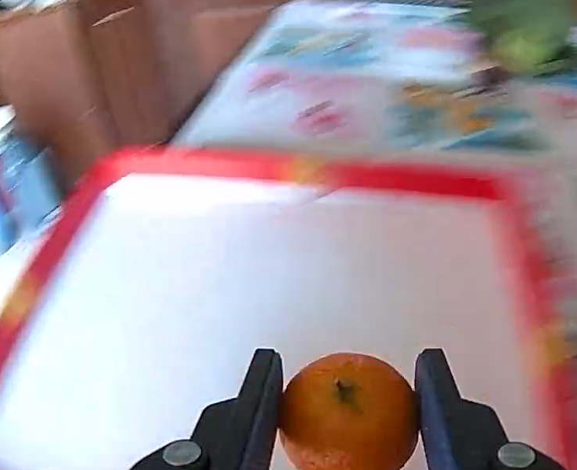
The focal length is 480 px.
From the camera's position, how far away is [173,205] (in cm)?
29.2

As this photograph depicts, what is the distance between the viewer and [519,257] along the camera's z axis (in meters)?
0.228

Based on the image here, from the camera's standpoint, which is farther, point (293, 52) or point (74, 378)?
point (293, 52)

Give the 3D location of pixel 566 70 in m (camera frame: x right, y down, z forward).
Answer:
(0.293, -0.180, 0.436)

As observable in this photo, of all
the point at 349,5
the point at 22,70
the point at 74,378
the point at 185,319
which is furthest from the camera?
the point at 22,70

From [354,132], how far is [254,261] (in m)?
0.162

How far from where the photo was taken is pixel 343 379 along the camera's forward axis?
103 millimetres

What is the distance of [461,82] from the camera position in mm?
426

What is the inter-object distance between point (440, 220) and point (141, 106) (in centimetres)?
134.5

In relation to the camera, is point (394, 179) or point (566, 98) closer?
point (394, 179)

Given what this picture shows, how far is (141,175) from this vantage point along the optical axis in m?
0.309

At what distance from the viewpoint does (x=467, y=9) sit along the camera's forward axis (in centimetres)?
43.1

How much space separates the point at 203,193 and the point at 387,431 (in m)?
0.227

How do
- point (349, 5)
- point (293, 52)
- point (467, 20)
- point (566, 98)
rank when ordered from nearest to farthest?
point (566, 98) < point (467, 20) < point (293, 52) < point (349, 5)

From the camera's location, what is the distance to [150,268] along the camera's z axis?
0.257m

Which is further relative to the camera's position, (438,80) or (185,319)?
(438,80)

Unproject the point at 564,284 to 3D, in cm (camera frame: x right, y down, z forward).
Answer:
(15.2, 2.7, 23.5)

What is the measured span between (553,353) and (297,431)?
0.132m

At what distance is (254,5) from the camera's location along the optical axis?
4.001 ft

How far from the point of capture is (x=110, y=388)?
20.3cm

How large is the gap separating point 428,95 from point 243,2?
0.992 m

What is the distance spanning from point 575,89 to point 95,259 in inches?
17.86

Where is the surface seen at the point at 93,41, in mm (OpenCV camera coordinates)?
(-571, -550, 1235)
